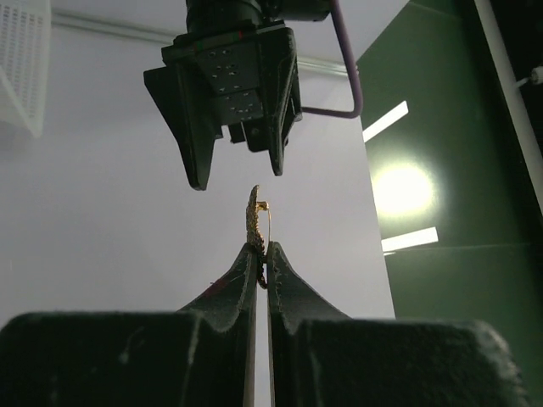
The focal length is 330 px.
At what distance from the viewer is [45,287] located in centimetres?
62.0

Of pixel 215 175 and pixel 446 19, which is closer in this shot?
pixel 215 175

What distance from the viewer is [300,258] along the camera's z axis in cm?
81.5

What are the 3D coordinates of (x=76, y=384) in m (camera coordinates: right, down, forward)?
(-0.018, 0.016, 0.030)

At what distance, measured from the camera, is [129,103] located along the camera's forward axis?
786mm

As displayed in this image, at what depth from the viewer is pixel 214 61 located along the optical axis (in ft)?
0.690

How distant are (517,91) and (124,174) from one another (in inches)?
90.88

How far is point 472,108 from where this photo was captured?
1.910 meters

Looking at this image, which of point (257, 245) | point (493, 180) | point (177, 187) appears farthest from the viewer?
point (493, 180)

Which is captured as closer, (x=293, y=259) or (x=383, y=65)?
(x=293, y=259)

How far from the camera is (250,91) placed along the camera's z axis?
0.242m

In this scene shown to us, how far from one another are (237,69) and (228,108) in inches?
1.82

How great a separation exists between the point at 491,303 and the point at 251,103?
1708mm

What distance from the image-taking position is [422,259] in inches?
56.20

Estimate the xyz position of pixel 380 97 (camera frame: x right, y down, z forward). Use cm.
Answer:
(54.1, -54.2, 164.1)

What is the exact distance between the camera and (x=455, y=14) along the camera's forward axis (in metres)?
2.158

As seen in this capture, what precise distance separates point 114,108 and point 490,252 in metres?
1.726

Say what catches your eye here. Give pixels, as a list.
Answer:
- brooch [254,222]
